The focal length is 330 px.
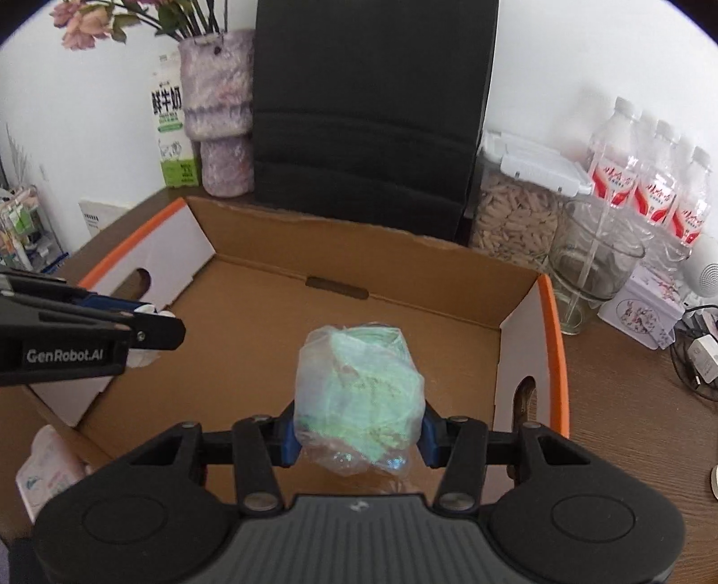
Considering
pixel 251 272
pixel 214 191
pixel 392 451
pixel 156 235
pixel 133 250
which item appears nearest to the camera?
pixel 392 451

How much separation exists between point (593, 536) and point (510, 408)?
0.17 metres

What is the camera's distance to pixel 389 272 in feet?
0.90

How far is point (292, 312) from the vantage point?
0.28 meters

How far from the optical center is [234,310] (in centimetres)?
27.7

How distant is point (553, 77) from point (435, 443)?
1.341ft

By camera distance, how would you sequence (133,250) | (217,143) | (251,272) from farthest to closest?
(217,143) > (251,272) > (133,250)

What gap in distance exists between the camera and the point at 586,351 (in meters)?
0.27

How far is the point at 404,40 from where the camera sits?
0.21 m

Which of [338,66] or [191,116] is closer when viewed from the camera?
[338,66]

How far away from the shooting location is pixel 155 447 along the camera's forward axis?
7.1 cm

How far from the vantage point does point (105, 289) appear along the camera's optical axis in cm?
20.8

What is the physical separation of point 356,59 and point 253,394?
31.3 cm

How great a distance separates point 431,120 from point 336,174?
0.405 feet

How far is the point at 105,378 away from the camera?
0.21 m

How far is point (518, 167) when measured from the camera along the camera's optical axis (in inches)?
9.95

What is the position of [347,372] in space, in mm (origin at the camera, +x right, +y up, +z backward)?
(-4, -16, -111)

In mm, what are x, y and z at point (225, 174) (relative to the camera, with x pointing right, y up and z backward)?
(-188, 210, -405)

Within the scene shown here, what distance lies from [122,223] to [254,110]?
263 millimetres

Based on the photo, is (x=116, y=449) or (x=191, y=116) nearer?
(x=116, y=449)

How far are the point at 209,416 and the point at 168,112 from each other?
456mm

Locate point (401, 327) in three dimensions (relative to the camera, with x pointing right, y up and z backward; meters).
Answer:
(0.033, -0.002, -0.273)

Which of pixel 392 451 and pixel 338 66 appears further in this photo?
pixel 338 66
